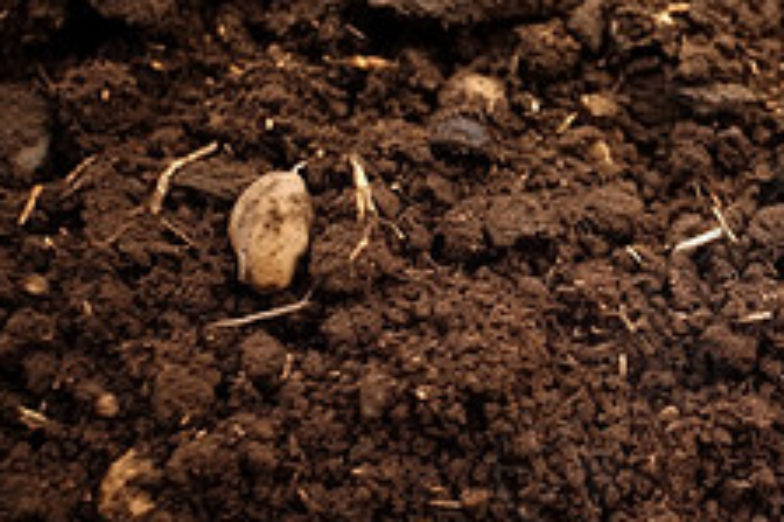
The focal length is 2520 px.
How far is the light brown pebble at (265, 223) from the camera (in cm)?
55.6
